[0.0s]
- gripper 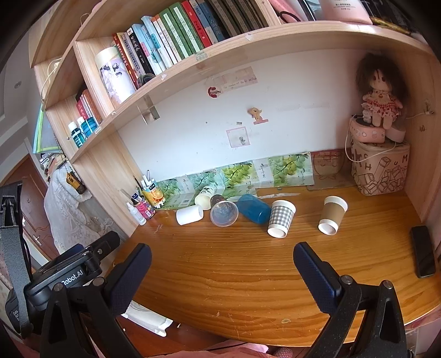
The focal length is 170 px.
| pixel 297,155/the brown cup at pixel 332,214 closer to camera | the brown cup at pixel 332,214 |
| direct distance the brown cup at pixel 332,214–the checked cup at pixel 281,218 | 137 mm |
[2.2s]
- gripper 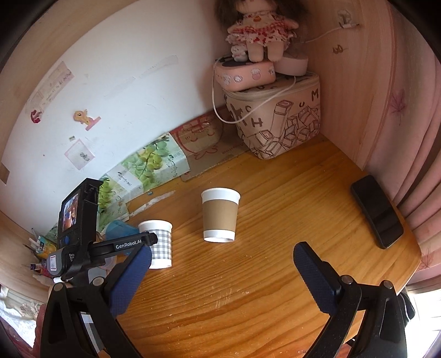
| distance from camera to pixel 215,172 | 409 mm |
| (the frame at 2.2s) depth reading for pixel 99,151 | 345 mm |
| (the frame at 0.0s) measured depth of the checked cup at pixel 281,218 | 421 mm |
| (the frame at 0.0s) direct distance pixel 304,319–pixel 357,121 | 539 mm |
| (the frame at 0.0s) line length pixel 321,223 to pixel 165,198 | 759 mm |
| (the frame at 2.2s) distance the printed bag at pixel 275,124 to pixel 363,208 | 241 mm |
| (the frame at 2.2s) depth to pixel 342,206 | 270 mm |
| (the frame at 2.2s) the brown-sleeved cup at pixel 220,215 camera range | 281 mm |
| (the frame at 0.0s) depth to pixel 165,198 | 888 mm |
